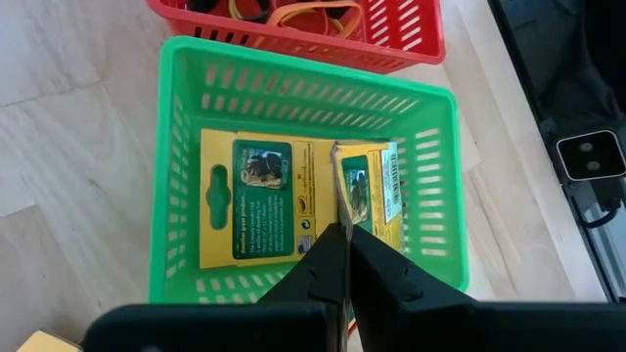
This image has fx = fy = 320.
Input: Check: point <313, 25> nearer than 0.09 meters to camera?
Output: no
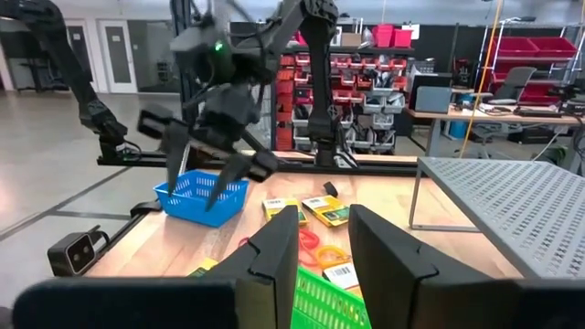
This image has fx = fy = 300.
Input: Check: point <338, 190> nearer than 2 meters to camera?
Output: yes
